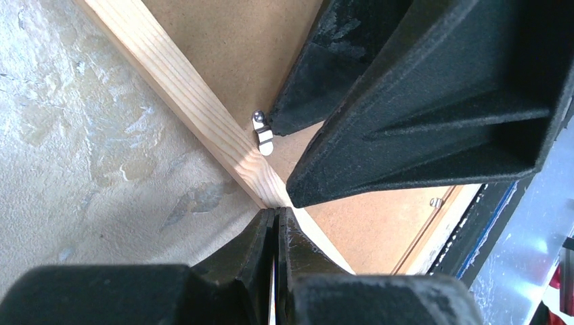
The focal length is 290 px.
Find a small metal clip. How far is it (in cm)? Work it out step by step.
Position in the image: (262, 128)
Edge pixels: (257, 110), (269, 154)
Apparent size = sqrt((269 - 257)^2 + (154 - 110)^2) = 46 px
Physical size ≈ 2.4 cm
Distance = focal length * physical size / apparent size = 290 * 2.4 / 46 = 15.1 cm
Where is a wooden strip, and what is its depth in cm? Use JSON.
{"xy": [126, 22], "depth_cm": 9.3}
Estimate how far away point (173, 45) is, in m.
0.102
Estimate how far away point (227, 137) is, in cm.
12.2
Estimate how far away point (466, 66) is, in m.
0.074
